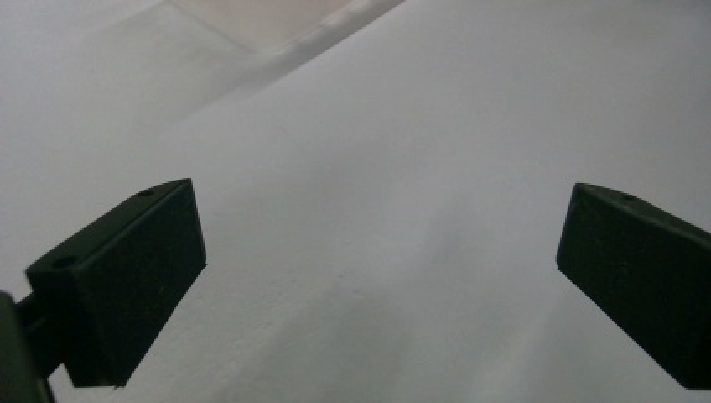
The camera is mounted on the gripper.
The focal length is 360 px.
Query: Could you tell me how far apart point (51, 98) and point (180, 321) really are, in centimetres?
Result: Roughly 17.5 centimetres.
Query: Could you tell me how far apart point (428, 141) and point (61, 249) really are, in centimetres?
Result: Roughly 15.9 centimetres.
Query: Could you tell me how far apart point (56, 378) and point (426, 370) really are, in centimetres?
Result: Roughly 11.5 centimetres.
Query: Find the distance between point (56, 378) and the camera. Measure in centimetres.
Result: The camera is 10.7 centimetres from point (56, 378).
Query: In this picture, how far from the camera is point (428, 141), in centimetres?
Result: 18.8 centimetres.
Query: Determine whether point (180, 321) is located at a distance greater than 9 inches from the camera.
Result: no
